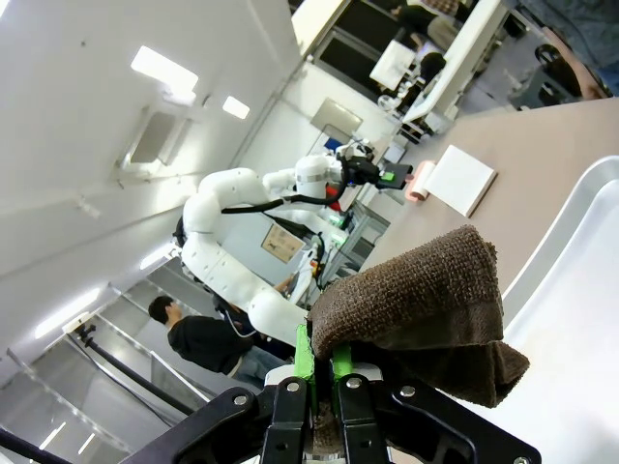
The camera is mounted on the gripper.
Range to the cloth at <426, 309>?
0.11 meters.
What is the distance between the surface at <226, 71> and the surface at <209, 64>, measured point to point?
0.47 meters.
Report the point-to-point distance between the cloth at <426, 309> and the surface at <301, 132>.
6.08 meters.
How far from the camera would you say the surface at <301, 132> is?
5.90 meters.
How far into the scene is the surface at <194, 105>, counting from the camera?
3.35 meters.
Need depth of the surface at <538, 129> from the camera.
0.53 meters.
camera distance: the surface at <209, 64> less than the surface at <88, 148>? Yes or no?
No.
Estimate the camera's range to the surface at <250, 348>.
2.40 meters.
